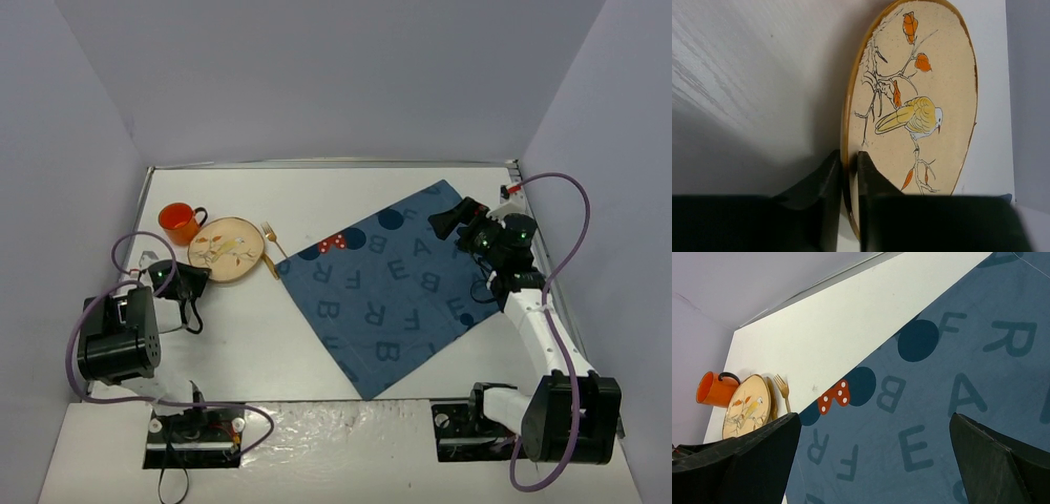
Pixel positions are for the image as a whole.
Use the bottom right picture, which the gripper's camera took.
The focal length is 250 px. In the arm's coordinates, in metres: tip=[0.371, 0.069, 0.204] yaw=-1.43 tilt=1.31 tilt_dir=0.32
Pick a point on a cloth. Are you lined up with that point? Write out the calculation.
Cloth: pixel (939, 391)
Where the gripper would land, going straight down: (970, 452)
Offset right in the image ≈ -0.029 m
Offset up in the image ≈ 0.086 m
Image right, in the arm's axes = (cos(yaw), sin(yaw)) = (cos(-1.43), sin(-1.43)) = (0.140, -0.990)
Image up, in the arm's axes = (-sin(yaw), cos(yaw)) = (0.990, 0.140)
Move = offset right · image right + offset up · image up = -0.029 · (0.140, -0.990) + 0.086 · (0.990, 0.140) = (0.081, 0.041) m
New position = tip + move = (0.371, 0.069) + (0.081, 0.041) = (0.452, 0.110) m
Distance to move = √(0.081² + 0.041²) = 0.091 m
Lined up (within 0.02 m)? 0.091 ≥ 0.02, so no
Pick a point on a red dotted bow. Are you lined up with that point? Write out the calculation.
Red dotted bow: pixel (834, 396)
Where the gripper would land, going straight down: (970, 452)
Offset right in the image ≈ -0.232 m
Offset up in the image ≈ 0.120 m
Image right, in the arm's axes = (cos(yaw), sin(yaw)) = (cos(-1.43), sin(-1.43)) = (0.140, -0.990)
Image up, in the arm's axes = (-sin(yaw), cos(yaw)) = (0.990, 0.140)
Move = offset right · image right + offset up · image up = -0.232 · (0.140, -0.990) + 0.120 · (0.990, 0.140) = (0.086, 0.246) m
New position = tip + move = (0.371, 0.069) + (0.086, 0.246) = (0.457, 0.315) m
Distance to move = √(0.086² + 0.246²) = 0.261 m
Lined up (within 0.02 m)? 0.261 ≥ 0.02, so no
